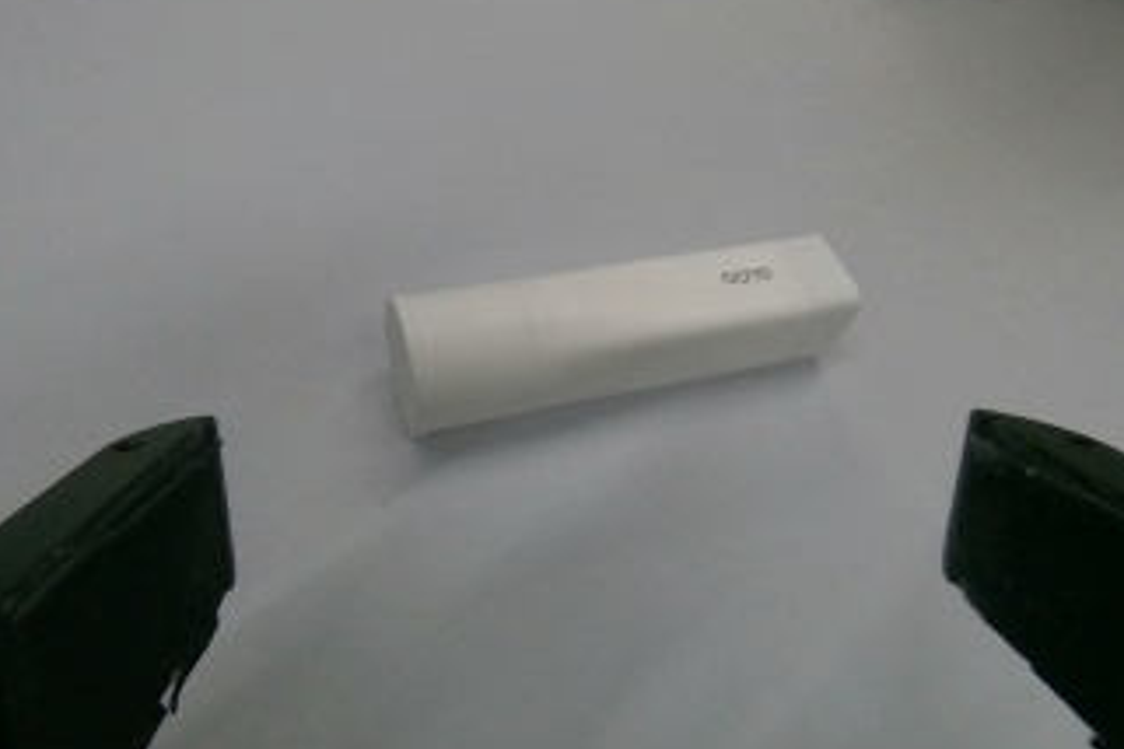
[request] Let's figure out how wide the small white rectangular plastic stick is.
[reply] Probably around 24 millimetres.
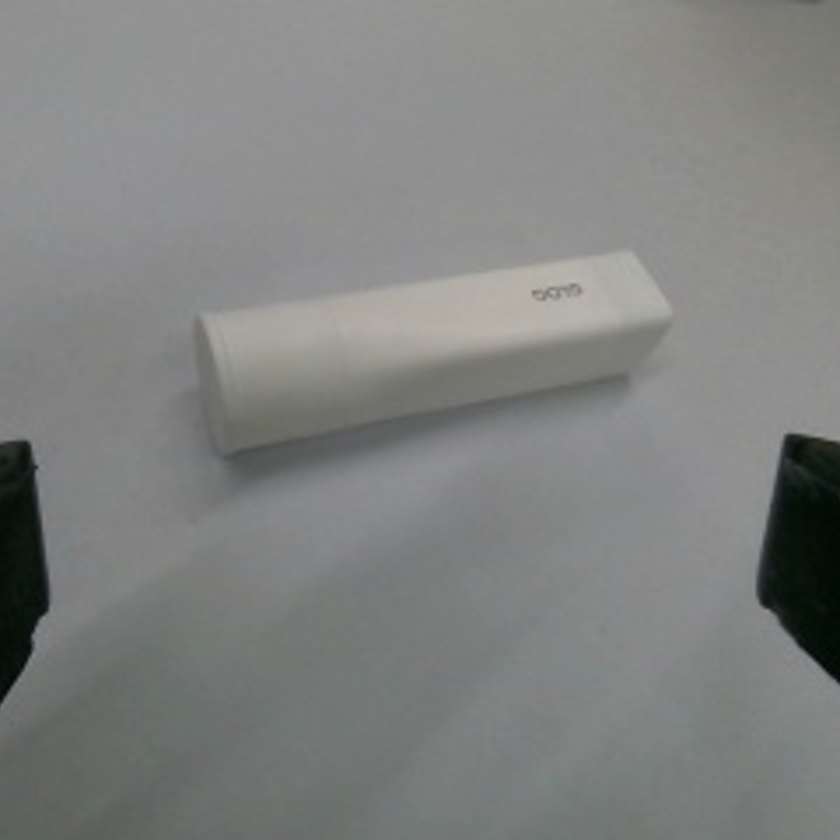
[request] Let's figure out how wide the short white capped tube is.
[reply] Probably around 24 millimetres.
